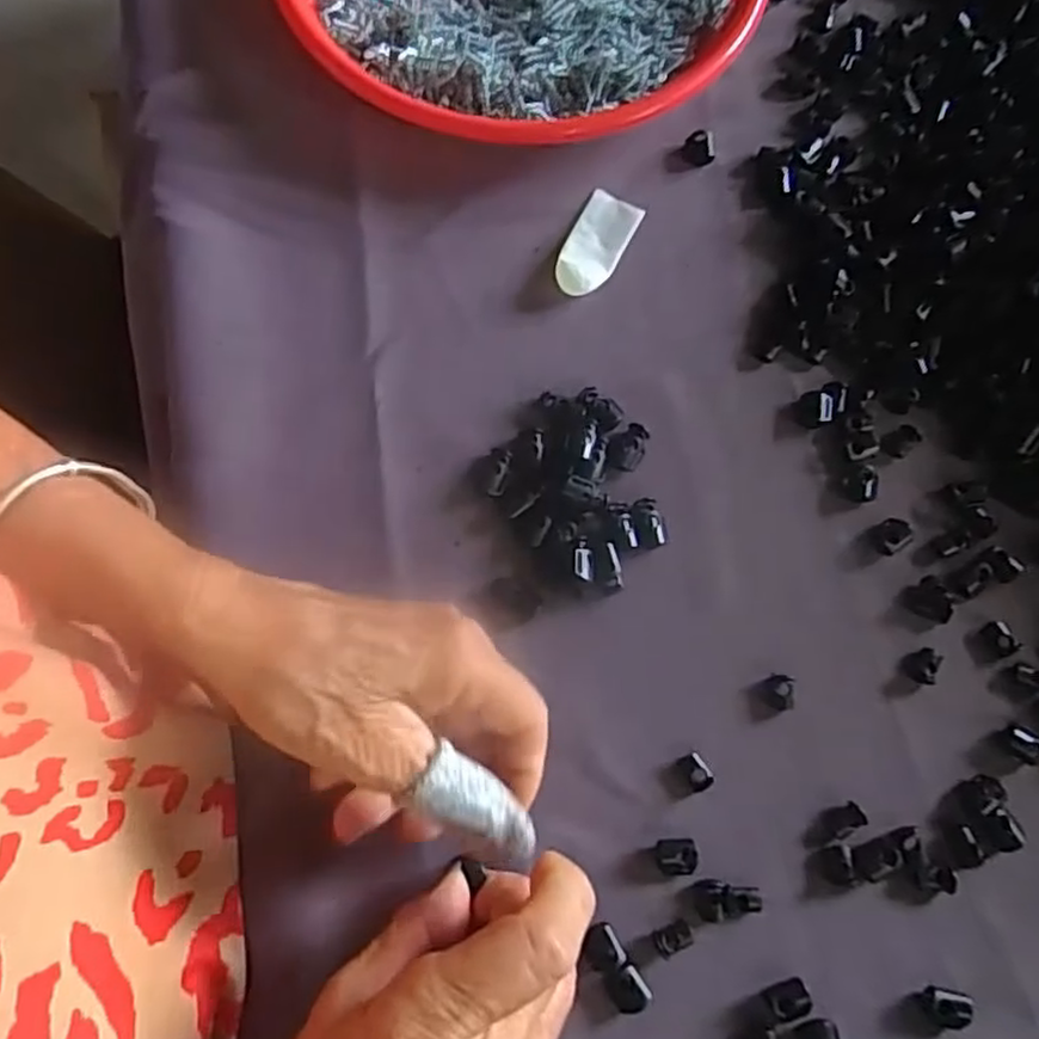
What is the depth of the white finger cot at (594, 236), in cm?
36.8
